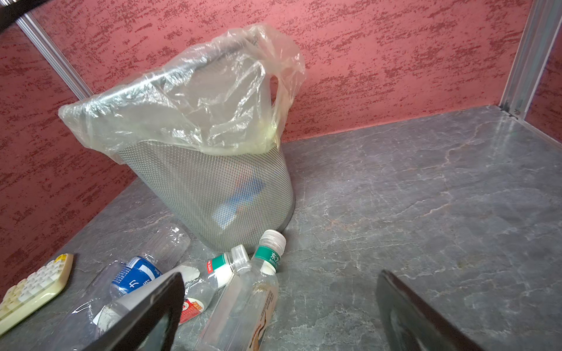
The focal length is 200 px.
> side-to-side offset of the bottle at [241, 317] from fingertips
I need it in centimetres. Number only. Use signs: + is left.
4.9
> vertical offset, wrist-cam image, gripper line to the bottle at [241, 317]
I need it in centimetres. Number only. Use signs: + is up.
-20.7
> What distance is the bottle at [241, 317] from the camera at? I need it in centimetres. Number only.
27.4
